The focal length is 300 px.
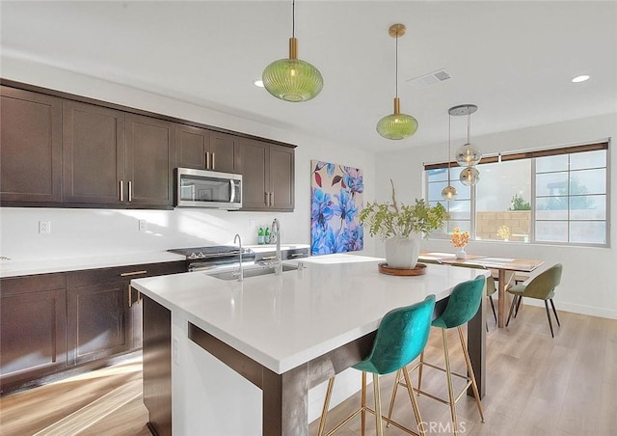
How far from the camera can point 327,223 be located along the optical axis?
5.21 m

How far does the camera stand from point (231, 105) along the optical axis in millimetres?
3588

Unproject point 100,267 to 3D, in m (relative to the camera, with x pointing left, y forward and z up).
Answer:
(1.71, 2.50, -0.41)

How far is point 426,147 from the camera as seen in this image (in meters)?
5.60

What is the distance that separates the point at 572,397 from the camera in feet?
7.12

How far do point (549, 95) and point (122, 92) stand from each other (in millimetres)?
4451

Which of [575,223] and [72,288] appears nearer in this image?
[72,288]

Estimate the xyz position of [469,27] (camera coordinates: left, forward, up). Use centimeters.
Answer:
(-110, 208, 130)

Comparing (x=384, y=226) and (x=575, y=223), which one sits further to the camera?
(x=575, y=223)

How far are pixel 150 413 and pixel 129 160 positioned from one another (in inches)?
85.6

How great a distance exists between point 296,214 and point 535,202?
360 centimetres

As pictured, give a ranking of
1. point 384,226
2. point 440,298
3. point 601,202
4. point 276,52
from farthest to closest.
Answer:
point 601,202
point 276,52
point 384,226
point 440,298

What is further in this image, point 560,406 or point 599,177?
point 599,177

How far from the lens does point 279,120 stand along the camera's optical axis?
4.14m

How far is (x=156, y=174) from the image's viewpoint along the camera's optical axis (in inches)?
122

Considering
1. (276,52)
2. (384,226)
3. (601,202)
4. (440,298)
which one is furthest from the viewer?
(601,202)

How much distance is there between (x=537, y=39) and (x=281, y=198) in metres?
3.07

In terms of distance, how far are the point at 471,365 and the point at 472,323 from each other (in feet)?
1.01

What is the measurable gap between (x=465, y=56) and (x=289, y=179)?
256 centimetres

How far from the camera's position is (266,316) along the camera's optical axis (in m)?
1.20

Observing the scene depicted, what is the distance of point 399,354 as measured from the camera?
4.12 feet

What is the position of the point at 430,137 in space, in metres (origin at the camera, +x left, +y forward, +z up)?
(-2.02, 5.05, 1.34)

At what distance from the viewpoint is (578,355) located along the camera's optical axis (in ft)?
9.30
